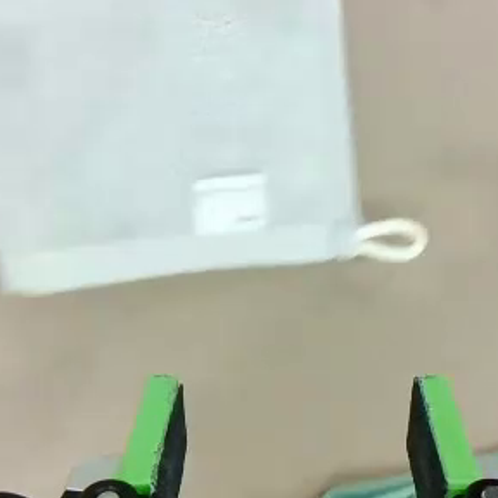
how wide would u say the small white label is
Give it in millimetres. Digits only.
34

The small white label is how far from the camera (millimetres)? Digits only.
292

